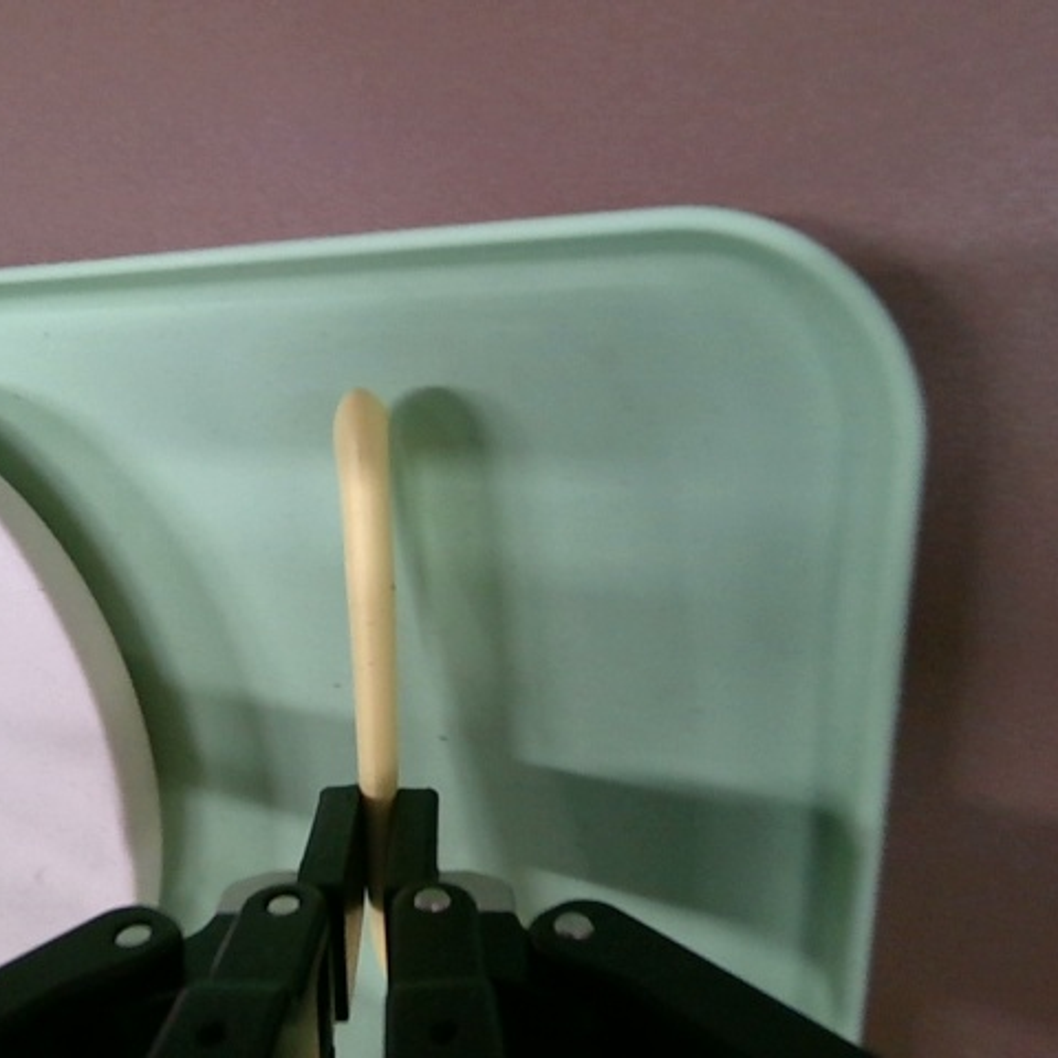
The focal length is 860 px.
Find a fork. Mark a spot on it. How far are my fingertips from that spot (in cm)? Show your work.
Where the fingertips would meet: pixel (381, 843), depth ≈ 16.4 cm
Fork: pixel (369, 598), depth ≈ 14.8 cm
Forward = object depth - fingertip depth = 14.8 - 16.4 = -1.6 cm
Right of the fingertips ≈ -0.1 cm
Down from the fingertips ≈ -4.8 cm
Distance = √(forward² + right² + down²) = √((-1.6)² + (-0.1)² + (-4.8)²) = 5.1 cm
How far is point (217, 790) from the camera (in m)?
0.20
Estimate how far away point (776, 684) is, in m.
0.14
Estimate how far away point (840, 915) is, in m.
0.14
